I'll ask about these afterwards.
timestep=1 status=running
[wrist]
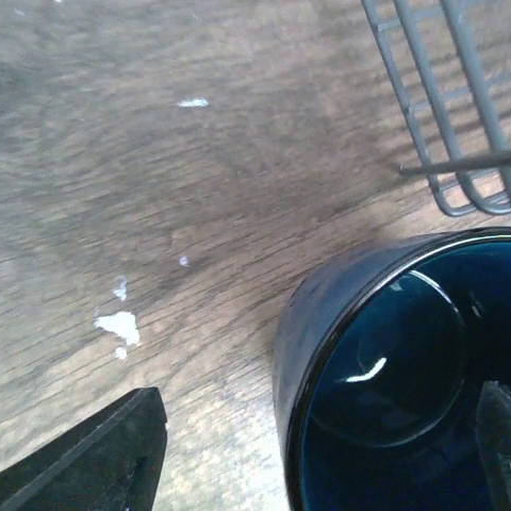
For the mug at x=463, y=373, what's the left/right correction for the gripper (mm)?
57 millimeters right

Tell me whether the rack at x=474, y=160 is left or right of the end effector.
right

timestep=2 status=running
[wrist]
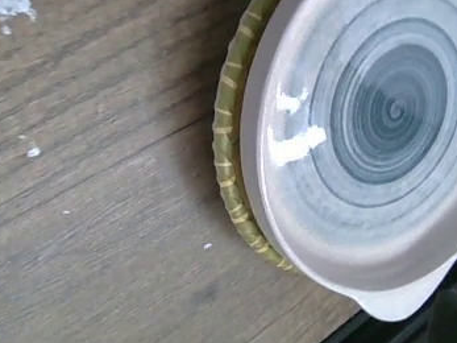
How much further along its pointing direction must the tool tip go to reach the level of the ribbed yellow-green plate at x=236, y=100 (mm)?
about 131 millimeters

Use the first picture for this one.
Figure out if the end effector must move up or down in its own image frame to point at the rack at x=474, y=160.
up

